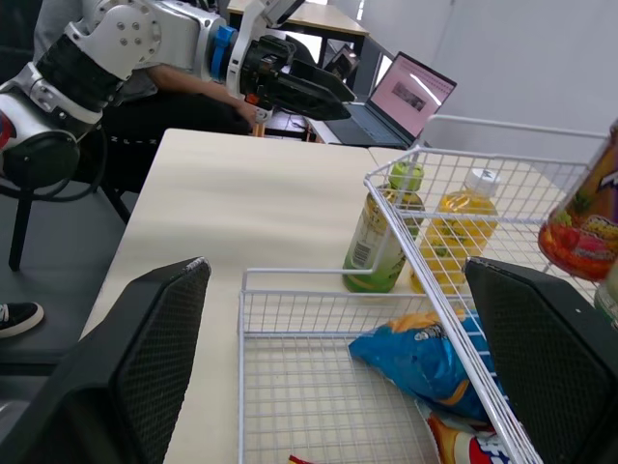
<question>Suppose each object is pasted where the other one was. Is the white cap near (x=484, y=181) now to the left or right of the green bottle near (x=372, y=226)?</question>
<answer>left</answer>
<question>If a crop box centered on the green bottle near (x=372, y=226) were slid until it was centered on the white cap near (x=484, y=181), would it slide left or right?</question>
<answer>right</answer>
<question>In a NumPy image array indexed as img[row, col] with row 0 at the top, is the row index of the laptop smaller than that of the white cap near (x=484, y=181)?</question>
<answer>yes</answer>
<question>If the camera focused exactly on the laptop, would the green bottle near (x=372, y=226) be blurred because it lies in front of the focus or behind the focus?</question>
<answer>in front of the focus</answer>
